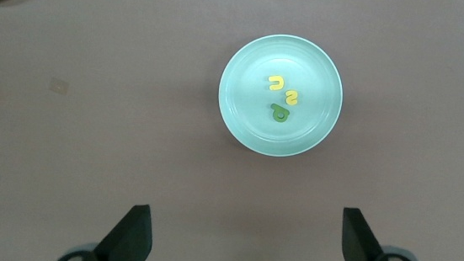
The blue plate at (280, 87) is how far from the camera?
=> approx. 53.8 cm
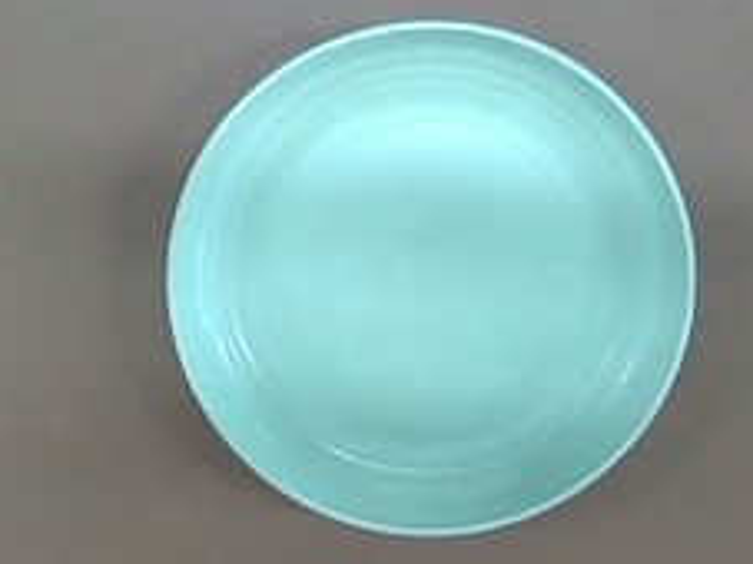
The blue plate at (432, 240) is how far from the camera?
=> approx. 49.7 cm
